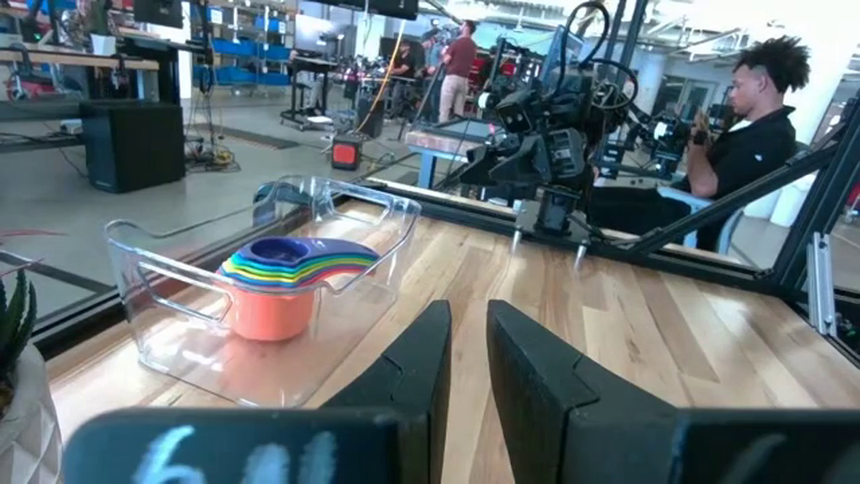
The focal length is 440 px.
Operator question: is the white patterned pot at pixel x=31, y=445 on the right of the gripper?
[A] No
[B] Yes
[A]
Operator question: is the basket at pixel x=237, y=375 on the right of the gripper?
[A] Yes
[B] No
[B]
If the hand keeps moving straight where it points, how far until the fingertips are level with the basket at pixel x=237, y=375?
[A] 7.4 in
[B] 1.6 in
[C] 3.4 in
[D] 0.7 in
[A]
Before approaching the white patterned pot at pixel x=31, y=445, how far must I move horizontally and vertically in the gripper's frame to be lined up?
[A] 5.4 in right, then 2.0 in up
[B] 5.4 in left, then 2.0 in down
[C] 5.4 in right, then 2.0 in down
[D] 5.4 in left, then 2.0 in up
[B]
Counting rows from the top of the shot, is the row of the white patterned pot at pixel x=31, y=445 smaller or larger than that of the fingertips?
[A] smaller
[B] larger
[B]
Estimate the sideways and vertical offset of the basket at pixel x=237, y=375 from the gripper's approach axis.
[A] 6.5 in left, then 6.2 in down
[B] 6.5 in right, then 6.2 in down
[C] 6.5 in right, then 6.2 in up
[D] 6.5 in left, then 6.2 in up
[A]
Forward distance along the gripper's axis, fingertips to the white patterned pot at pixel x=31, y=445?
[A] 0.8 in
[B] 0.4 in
[B]
